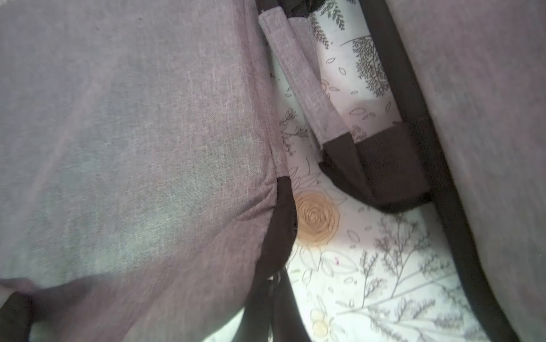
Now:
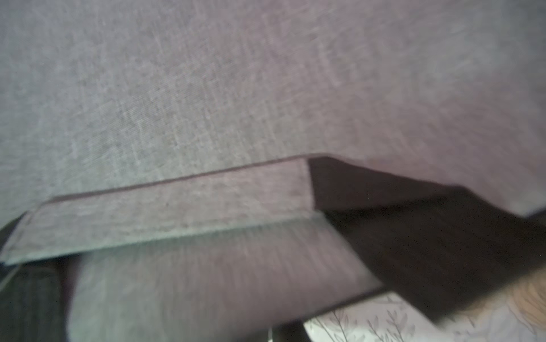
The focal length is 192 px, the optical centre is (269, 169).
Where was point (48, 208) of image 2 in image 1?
out of view
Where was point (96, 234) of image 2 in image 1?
out of view
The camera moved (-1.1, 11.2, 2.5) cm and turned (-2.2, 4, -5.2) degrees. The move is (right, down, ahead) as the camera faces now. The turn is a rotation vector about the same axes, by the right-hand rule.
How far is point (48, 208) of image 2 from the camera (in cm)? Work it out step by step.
Same point in image 1: out of view, so can't triangulate
Depth ≈ 8.8 cm
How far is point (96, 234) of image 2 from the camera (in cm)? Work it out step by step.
Same point in image 1: out of view, so can't triangulate
Depth ≈ 8.3 cm
